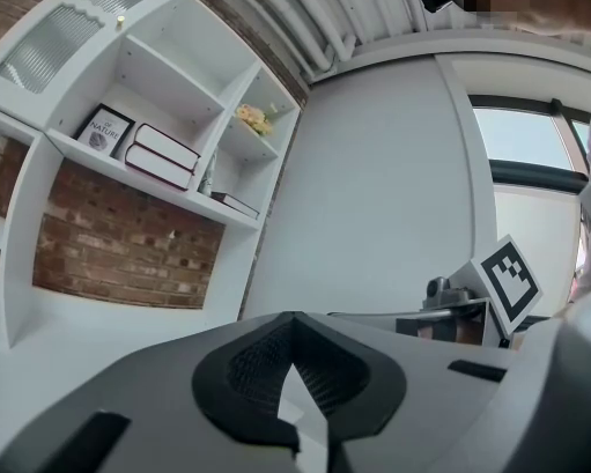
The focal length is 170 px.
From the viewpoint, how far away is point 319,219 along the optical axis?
2.987 ft

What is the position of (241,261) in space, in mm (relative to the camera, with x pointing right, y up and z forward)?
(-215, -103, 675)

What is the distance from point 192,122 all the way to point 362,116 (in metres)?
0.97

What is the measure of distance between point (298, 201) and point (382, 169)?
0.49 metres

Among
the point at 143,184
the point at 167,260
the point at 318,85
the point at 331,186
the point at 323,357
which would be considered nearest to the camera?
the point at 323,357

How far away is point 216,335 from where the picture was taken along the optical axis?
0.07 meters

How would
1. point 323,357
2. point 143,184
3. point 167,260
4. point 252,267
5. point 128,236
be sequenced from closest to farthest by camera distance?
point 323,357 < point 143,184 < point 128,236 < point 167,260 < point 252,267

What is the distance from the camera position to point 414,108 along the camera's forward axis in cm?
74.5

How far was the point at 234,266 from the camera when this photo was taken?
693 mm

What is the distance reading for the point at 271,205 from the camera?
1.11 meters

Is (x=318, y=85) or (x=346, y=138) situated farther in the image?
(x=318, y=85)

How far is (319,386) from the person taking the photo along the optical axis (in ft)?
0.27

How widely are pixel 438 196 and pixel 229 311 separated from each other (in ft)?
3.24

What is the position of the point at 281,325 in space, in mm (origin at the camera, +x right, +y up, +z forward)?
(-8, -51, 94)

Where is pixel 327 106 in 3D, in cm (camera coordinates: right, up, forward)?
(24.9, 97.2, 111.0)

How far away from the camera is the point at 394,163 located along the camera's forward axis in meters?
0.76

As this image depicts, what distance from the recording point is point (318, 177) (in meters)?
0.98

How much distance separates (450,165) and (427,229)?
330 millimetres

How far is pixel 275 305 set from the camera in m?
0.92

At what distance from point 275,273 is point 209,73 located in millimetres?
1081

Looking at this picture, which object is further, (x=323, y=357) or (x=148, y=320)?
(x=148, y=320)

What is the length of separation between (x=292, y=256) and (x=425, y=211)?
2.221 feet

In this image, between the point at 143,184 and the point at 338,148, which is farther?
the point at 338,148
